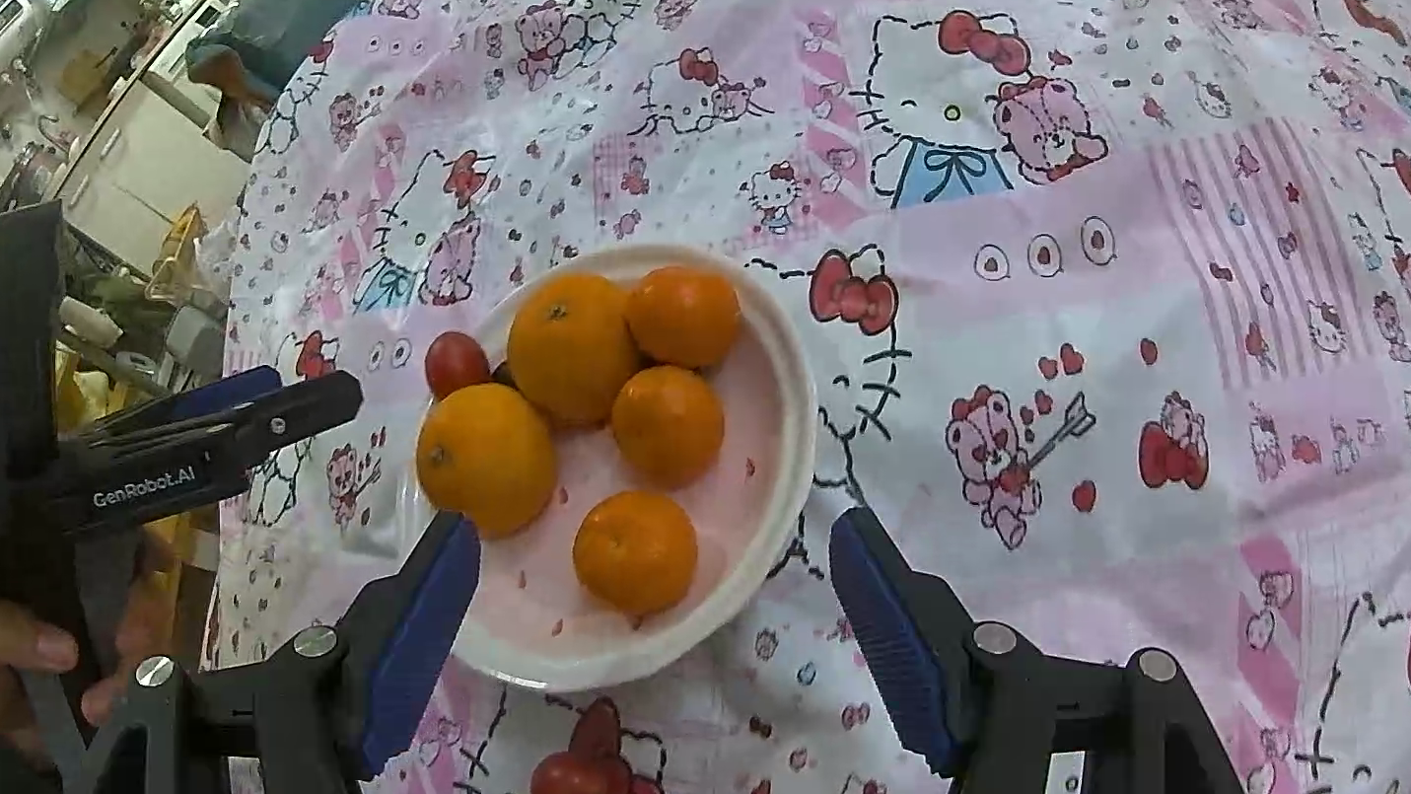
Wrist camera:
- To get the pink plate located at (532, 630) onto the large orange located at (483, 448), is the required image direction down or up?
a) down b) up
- b
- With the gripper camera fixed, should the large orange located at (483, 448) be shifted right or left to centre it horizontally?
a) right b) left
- a
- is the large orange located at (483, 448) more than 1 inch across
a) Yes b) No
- a
